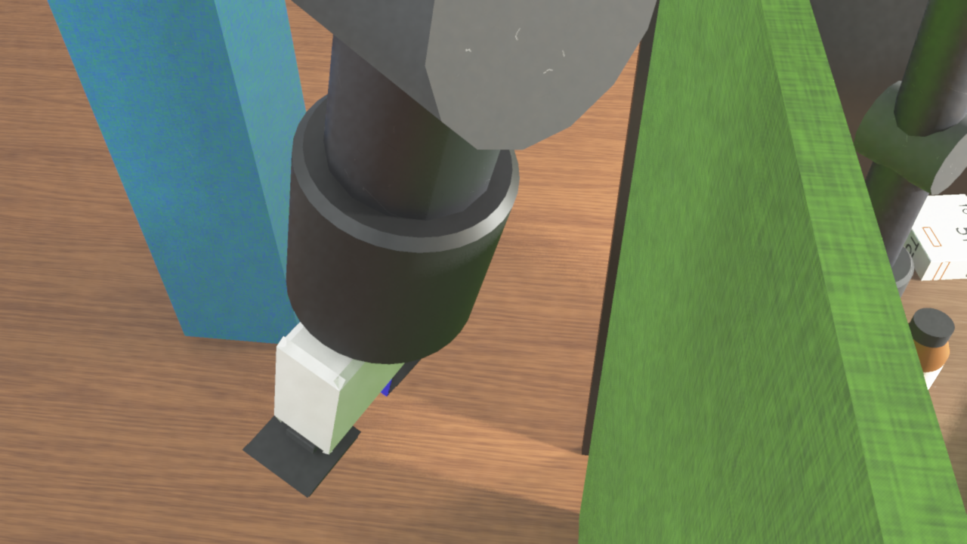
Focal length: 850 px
Guess how far the box @ [940, 239] is from the lens.
81.0 centimetres

how far between pixel [956, 191] and pixel [360, 66]
102.3 centimetres

What is the depth value of pixel [955, 346]?
75.4 centimetres

How far away from the viewer does pixel [266, 474] sit?
152.0 centimetres

Say the depth of pixel [948, 259].
79.1 centimetres

